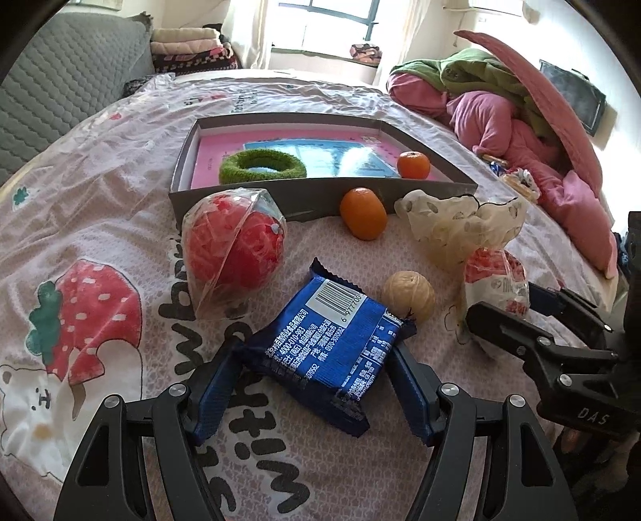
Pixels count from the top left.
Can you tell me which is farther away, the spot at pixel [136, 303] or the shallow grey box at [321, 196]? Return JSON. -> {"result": "shallow grey box at [321, 196]"}
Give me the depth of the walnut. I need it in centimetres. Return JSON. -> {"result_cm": 12.5}
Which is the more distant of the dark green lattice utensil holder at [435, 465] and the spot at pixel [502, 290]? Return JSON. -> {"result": null}
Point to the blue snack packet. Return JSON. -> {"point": [333, 345]}
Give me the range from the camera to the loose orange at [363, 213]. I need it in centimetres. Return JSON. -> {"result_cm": 16.3}
